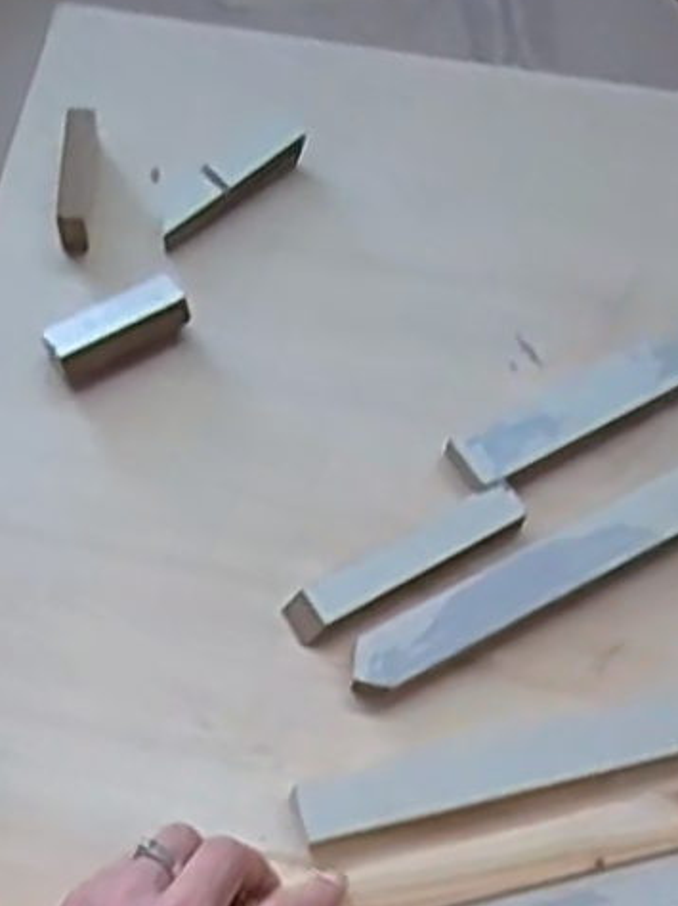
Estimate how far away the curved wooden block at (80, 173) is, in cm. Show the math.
Endpoints: (85, 107), (71, 257)
Actual size: about 8.5 cm
Apparent size = sqrt((85 - 71)^2 + (257 - 107)^2) = 151 px
Focal length: about 1270 px
Distance = focal length * actual size / apparent size = 1270 * 8.5 / 151 = 71.5 cm
